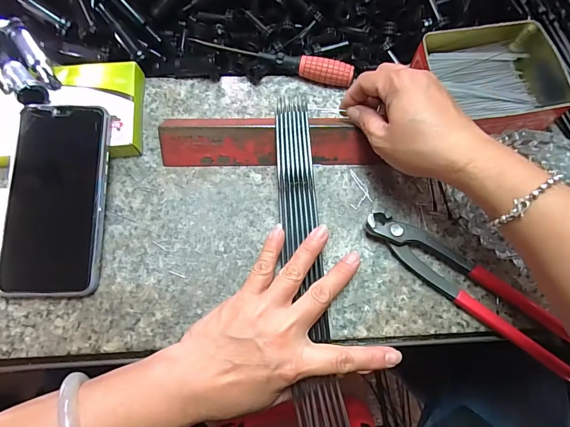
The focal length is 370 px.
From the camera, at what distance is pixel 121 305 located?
0.30 meters

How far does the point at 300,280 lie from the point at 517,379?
355 mm

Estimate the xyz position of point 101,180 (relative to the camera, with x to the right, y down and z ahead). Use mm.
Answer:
(-151, -27, 315)

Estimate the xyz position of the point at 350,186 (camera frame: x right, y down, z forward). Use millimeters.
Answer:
(60, -25, 341)

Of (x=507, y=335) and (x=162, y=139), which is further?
(x=162, y=139)

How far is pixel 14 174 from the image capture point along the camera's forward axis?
31.7 centimetres

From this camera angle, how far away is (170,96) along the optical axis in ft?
1.23

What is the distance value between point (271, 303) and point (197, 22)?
309 mm

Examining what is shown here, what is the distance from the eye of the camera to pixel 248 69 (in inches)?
14.60

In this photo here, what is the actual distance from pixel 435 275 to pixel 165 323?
0.731 ft

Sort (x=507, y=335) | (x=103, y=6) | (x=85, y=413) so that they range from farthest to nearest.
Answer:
(x=103, y=6)
(x=507, y=335)
(x=85, y=413)

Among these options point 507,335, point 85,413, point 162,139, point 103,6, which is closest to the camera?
point 85,413

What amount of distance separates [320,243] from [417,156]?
98mm

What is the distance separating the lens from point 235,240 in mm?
323

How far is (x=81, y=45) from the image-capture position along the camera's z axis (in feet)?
1.20

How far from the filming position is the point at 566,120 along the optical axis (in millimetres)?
348

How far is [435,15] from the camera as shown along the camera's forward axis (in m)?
0.39

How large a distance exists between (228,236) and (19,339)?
0.573 ft

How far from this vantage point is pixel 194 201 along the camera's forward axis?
0.34m

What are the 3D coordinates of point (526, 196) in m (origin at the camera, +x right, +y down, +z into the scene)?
(0.148, -0.011, 0.225)

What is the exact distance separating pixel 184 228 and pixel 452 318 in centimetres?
23.7

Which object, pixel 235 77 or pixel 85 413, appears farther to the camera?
pixel 235 77

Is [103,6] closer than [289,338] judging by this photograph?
No
